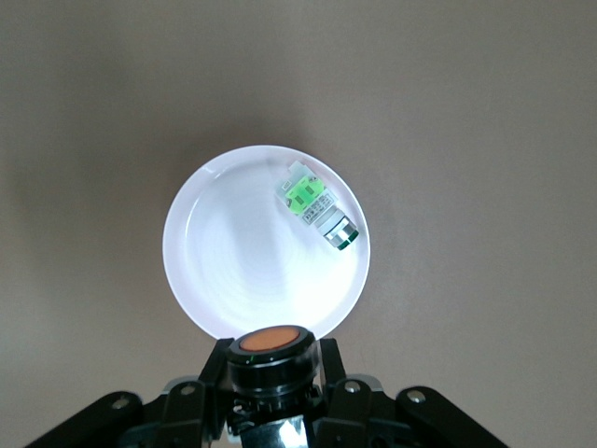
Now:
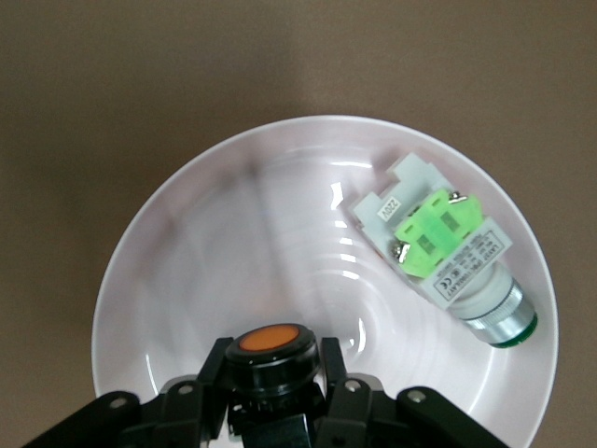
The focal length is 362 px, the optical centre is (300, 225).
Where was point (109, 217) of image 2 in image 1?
[168, 193]
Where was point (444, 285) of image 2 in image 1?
[307, 217]
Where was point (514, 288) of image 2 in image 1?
[344, 218]
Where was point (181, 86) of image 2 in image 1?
[198, 133]
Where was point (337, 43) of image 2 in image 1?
[267, 110]
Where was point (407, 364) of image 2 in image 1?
[307, 263]
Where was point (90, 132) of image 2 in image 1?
[160, 155]
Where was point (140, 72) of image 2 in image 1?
[180, 128]
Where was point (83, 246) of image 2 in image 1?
[157, 206]
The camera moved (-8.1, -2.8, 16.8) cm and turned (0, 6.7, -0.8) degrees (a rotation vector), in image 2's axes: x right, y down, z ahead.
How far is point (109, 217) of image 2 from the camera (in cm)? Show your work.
Same point in image 1: (168, 193)
Lens distortion: small
Without the rotation = (168, 193) rotated by (0, -6.7, 0.8) degrees = (118, 189)
Disparity in y = 189 - 217 = -28 px
Pixels from centre = 189 - 225 = -36 px
Depth = (focal length * move down - pixels from centre * move ahead) / disparity = (362 * (-2.8) - (-36) * 16.8) / (-28) = (-1013.6 - (-604.8)) / (-28) = -408.8 / (-28) = 14.6 cm
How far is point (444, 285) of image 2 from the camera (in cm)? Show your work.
Same point in image 1: (307, 217)
Lens distortion: small
Without the rotation = (307, 217) rotated by (0, -6.7, 0.8) degrees = (265, 217)
Disparity in x = 265 - 444 = -179 px
Pixels from centre = 265 - 300 = -35 px
Depth = (focal length * move right - pixels from centre * move ahead) / disparity = (362 * (-8.1) - (-35) * 16.8) / (-179) = (-2932.2 - (-588)) / (-179) = -2344.2 / (-179) = 13.1 cm
